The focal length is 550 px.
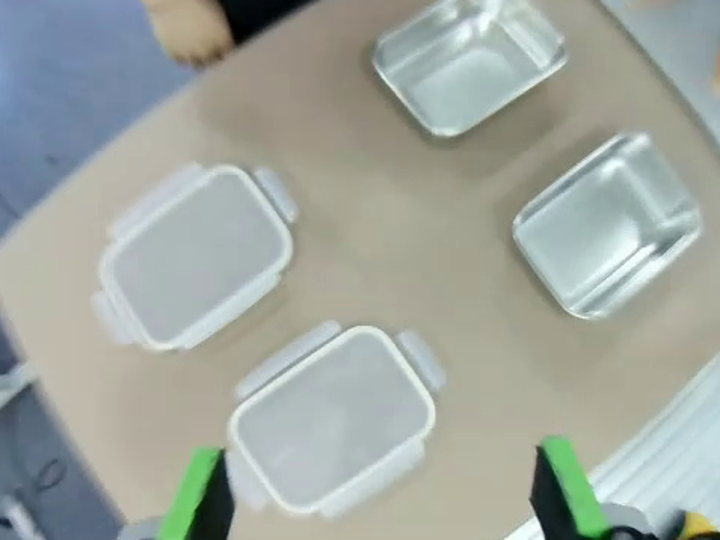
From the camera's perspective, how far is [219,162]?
21.97 inches

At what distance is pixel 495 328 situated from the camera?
534 millimetres

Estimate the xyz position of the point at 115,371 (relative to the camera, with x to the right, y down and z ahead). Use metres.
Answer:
(-0.259, 0.104, 0.533)

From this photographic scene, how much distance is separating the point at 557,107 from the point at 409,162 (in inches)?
7.11

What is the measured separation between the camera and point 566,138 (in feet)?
1.831

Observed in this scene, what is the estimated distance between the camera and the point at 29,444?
1367 millimetres

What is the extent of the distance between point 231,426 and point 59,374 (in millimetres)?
207

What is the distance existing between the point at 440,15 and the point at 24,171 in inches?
58.28

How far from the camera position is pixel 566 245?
54.0cm

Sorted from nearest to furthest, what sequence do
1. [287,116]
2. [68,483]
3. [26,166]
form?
[287,116], [68,483], [26,166]

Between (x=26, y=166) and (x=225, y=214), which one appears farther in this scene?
(x=26, y=166)

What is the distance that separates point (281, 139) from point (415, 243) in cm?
17.8

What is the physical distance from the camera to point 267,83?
0.569 metres

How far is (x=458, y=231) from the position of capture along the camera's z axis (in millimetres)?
546

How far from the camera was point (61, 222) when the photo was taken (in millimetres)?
554

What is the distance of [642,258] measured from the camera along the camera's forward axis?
533 millimetres

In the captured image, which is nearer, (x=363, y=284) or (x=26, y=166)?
(x=363, y=284)

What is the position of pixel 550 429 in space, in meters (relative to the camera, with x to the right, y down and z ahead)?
(0.194, 0.162, 0.520)

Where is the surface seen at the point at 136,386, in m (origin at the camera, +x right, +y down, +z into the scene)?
(-0.234, 0.119, 0.531)

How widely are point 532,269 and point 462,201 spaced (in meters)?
0.099

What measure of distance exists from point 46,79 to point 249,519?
1636mm

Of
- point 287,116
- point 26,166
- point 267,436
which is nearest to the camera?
point 267,436

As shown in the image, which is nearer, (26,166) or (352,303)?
(352,303)
